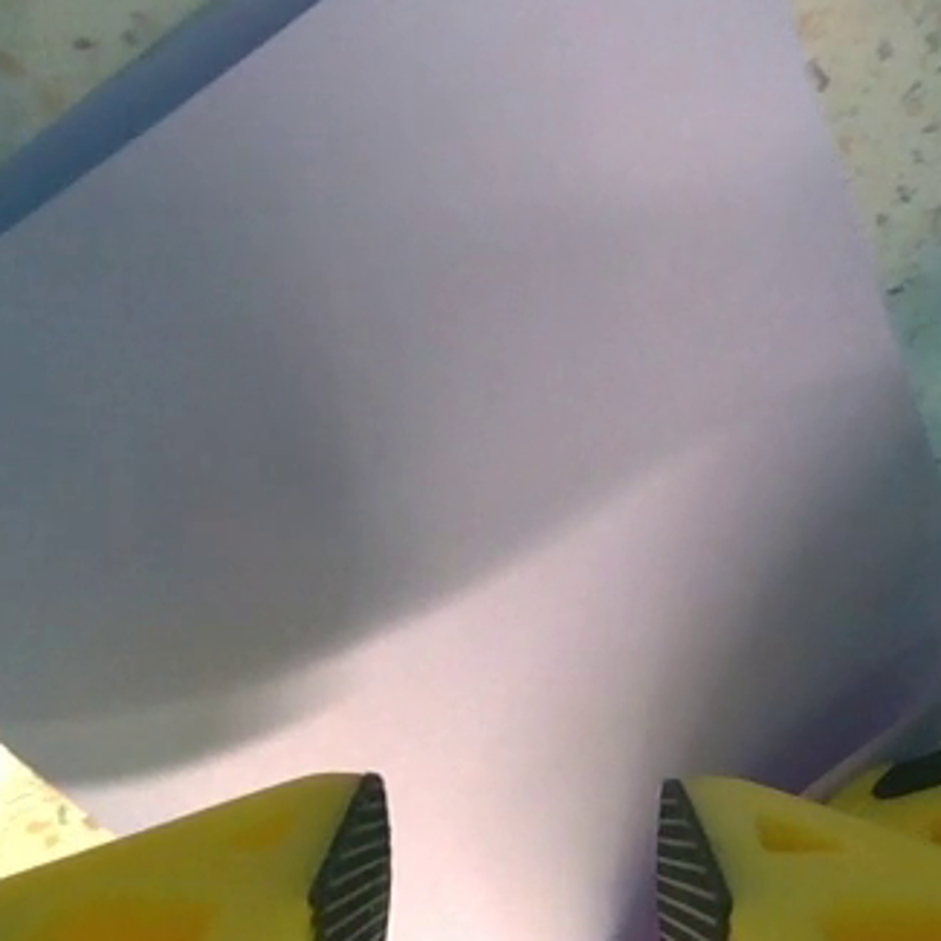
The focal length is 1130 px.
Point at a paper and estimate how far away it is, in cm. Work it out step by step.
Location: (432, 424)
Edges: (102, 820), (789, 21)
Size in pixels = √((789 - 102)² + (820 - 21)²) = 1054 px
Real size ≈ 11.1 cm
Distance from the camera = focal length × real size / size in pixels = 1130 × 11.1 / 1054 = 11.9 cm
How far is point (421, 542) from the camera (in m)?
0.119
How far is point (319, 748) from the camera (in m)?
0.119
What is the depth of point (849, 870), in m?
0.072
